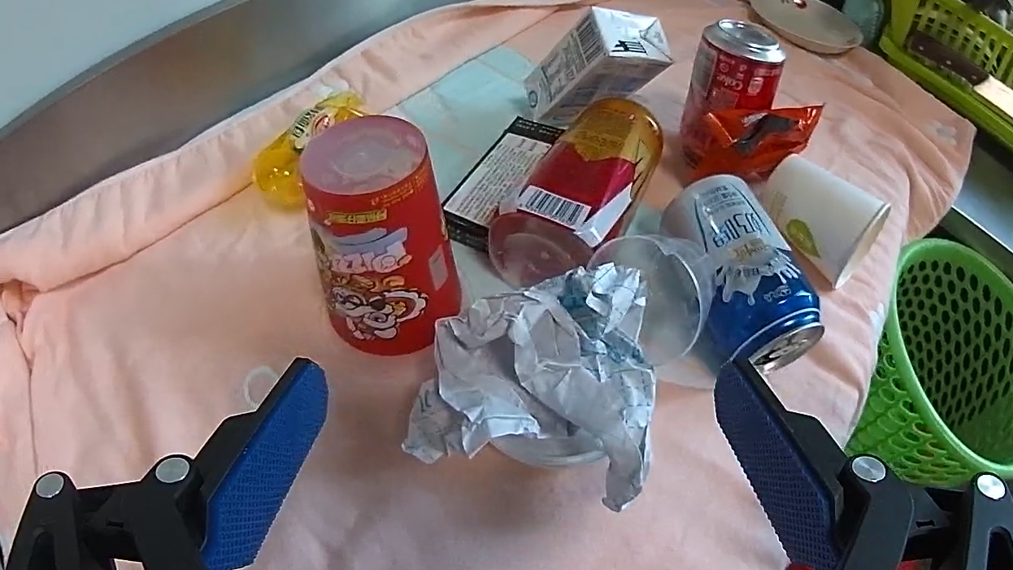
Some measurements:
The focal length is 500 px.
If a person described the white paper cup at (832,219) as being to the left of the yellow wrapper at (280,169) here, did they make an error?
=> Yes.
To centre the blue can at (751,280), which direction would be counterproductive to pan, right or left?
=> Left.
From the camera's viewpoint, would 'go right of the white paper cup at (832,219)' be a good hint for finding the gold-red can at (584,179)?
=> No.
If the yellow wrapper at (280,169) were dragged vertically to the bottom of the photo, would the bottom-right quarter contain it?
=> No.
